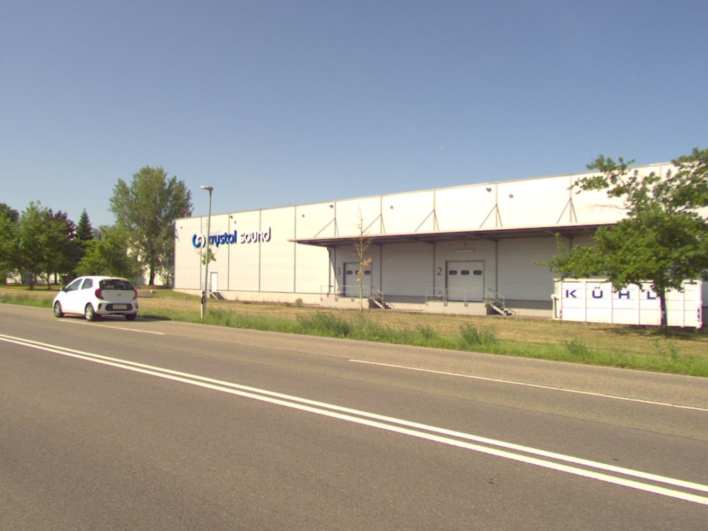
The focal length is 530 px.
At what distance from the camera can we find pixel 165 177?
77.1m

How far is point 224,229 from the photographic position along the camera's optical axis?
188ft

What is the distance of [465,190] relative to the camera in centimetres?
4061

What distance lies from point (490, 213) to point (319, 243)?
553 inches

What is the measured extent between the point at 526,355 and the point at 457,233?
24817 mm

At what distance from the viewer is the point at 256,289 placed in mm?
54150

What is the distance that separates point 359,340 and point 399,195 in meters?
32.0

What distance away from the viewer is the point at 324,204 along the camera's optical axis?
48907mm

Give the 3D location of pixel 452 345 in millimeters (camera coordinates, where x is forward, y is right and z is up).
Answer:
(11945, 2164, -1721)

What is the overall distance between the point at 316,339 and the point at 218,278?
152 feet

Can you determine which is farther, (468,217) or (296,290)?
(296,290)

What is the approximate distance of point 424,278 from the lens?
4252 cm

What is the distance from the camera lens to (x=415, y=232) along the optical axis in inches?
1697

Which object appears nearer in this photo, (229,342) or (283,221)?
(229,342)

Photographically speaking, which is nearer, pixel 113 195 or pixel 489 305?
pixel 489 305

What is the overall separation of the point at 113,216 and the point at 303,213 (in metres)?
36.5

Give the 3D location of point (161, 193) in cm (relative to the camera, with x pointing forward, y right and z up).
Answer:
(7526, -2821, 1023)

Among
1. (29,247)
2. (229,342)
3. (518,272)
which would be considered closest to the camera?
(229,342)

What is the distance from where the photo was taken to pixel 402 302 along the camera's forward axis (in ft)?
143

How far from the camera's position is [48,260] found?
4837 cm

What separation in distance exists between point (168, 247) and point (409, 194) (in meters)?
42.2

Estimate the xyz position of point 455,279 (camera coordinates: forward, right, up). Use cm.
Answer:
(4123, 767, -101)

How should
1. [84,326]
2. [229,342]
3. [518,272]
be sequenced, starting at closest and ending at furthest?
[229,342] → [84,326] → [518,272]
